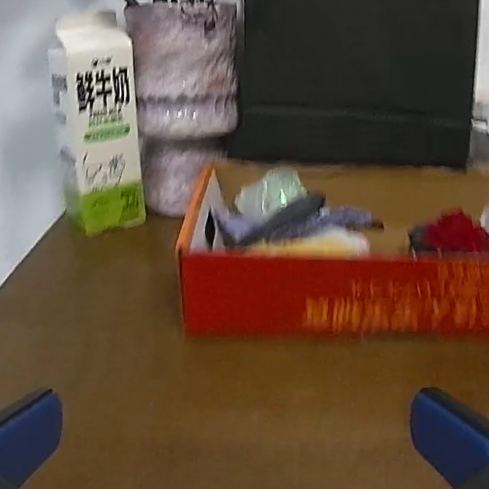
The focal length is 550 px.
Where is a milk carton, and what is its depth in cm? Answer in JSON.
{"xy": [90, 64], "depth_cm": 50.7}
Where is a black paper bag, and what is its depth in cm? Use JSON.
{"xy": [359, 28], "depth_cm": 52.8}
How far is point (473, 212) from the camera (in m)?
0.578
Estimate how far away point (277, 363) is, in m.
0.371
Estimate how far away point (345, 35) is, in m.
0.533
